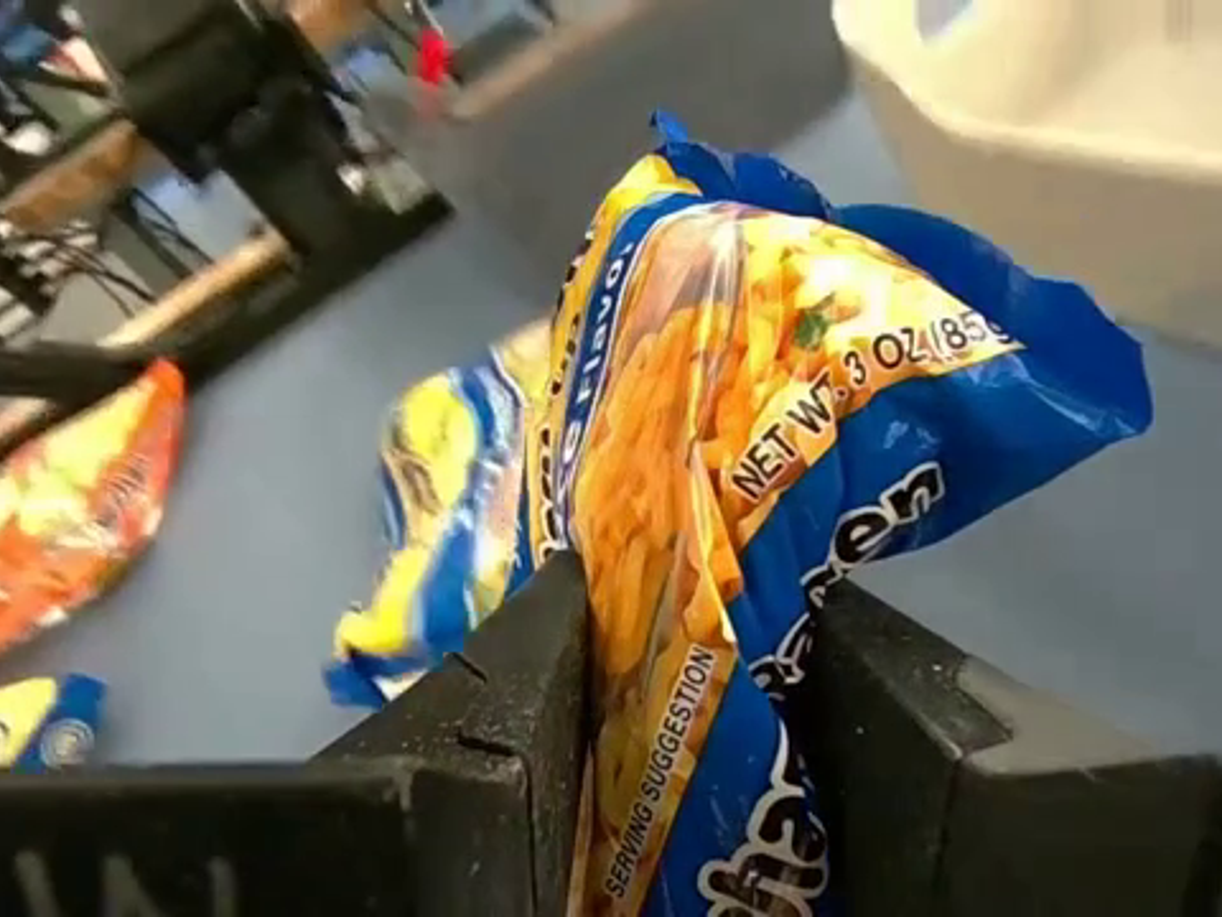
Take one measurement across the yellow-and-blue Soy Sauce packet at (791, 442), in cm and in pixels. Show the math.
True size: about 7.5 cm
Endpoints: (591, 752), (936, 220)
Apparent size = sqrt((936 - 591)^2 + (752 - 220)^2) = 634 px
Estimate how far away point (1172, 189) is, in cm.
18.0
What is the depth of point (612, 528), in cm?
9.2
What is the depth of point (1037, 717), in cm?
6.4
